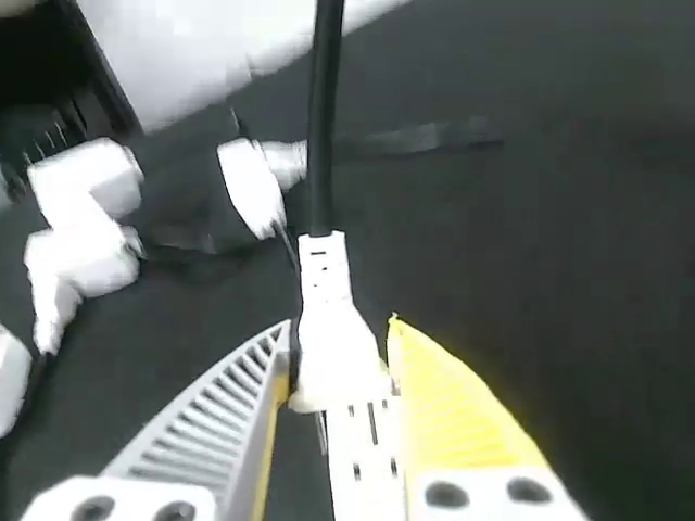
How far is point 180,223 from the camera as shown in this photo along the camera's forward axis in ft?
1.054

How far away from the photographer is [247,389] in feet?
0.332

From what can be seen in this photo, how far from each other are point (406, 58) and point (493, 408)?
0.387 metres

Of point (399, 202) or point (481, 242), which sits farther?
point (399, 202)

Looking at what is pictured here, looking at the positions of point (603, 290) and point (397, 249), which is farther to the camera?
point (397, 249)

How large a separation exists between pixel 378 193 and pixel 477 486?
23.9 centimetres

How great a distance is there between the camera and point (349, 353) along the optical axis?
0.117 metres

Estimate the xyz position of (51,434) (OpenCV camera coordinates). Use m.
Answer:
(-0.129, 0.082, 0.225)

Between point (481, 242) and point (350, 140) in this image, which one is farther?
point (350, 140)

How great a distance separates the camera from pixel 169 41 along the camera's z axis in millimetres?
1284

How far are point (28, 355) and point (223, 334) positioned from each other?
0.328 ft

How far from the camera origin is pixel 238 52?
47.38 inches

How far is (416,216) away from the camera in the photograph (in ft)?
0.916

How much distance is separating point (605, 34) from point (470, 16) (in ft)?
0.399

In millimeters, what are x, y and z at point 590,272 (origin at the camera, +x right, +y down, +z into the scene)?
(118, 9, 230)

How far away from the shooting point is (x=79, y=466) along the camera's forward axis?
0.690 feet

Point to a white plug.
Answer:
(327, 294)

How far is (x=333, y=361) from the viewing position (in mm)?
117
